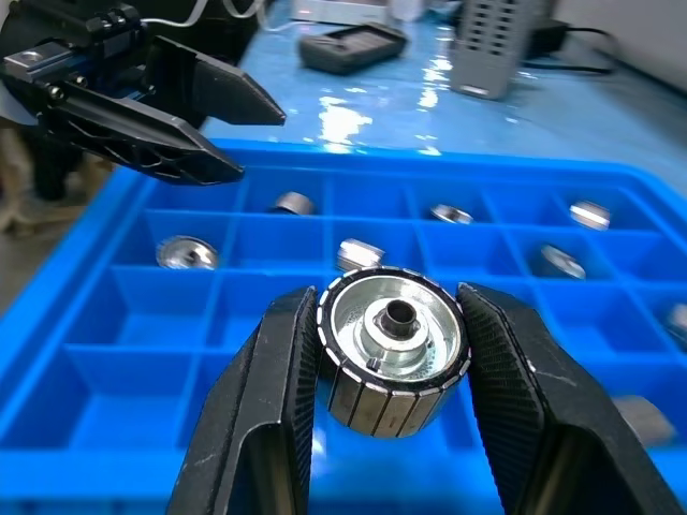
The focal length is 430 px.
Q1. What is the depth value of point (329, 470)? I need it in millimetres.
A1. about 126 millimetres

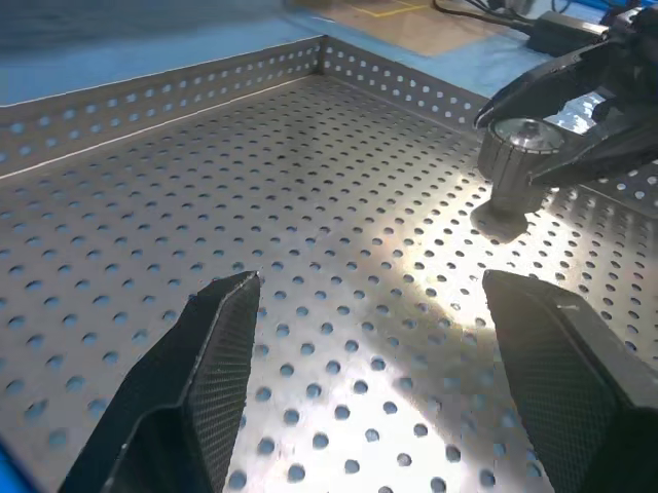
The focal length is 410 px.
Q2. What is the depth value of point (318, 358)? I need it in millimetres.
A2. about 180 millimetres

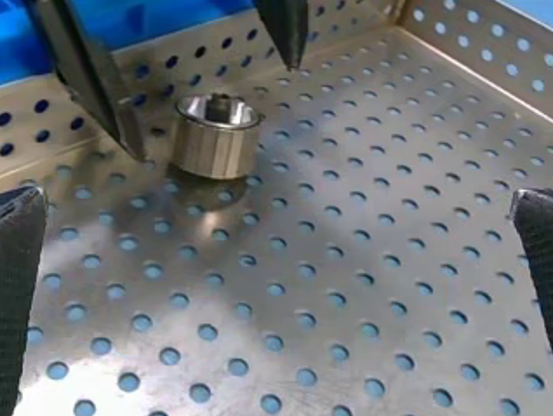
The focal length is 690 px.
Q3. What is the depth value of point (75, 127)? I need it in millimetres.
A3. about 264 millimetres

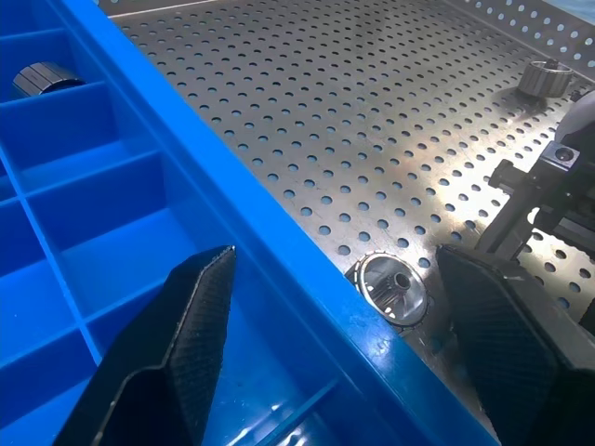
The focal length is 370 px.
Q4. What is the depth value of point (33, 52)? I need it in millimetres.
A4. about 188 millimetres

